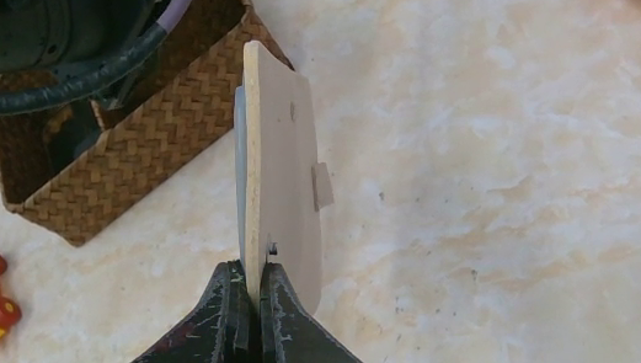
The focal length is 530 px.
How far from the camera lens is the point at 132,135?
1.360ft

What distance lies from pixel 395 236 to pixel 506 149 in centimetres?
9.3

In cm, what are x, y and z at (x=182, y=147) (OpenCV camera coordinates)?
(-11.9, -2.9, 45.0)

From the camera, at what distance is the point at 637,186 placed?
1.076 feet

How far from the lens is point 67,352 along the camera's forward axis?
422 millimetres

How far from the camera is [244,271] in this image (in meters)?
0.13

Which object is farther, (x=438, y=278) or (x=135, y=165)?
(x=135, y=165)

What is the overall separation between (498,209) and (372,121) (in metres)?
0.12

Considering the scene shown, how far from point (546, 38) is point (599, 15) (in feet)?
0.12

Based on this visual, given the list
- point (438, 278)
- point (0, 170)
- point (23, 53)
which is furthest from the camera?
point (0, 170)

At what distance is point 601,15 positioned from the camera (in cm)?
38.9

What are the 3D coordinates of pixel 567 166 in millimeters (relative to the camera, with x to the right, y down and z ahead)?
(153, -9, 348)

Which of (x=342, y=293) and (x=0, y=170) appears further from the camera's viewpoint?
(x=0, y=170)

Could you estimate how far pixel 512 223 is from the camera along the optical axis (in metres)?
0.34

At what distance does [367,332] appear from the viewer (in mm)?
343

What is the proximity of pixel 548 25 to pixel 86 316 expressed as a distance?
0.43 meters

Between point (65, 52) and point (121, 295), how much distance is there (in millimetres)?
223

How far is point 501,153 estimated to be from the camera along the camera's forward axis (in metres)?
0.37

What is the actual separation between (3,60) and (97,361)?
260 mm

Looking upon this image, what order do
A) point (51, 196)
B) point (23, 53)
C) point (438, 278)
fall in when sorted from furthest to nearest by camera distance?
point (51, 196), point (438, 278), point (23, 53)

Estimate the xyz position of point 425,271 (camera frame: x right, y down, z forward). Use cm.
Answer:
(6.6, 5.8, 34.9)

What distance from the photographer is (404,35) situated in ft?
1.46
